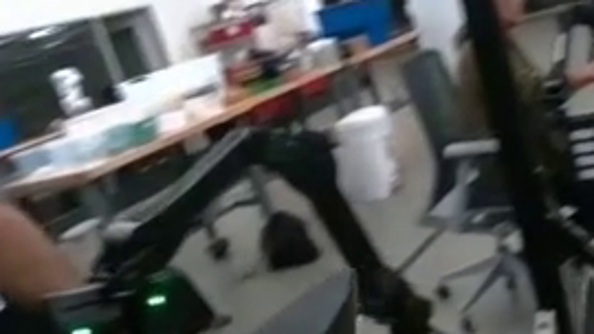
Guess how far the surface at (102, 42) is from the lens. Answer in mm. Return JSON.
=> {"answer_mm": 5413}
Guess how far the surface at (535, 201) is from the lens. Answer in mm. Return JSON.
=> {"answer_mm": 823}
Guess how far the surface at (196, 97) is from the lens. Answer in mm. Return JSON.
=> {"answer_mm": 4426}
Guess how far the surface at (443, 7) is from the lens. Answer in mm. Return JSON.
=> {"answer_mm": 5314}
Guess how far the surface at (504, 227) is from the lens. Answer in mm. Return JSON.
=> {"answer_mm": 2651}
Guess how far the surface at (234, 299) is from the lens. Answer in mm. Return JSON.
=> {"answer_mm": 4049}
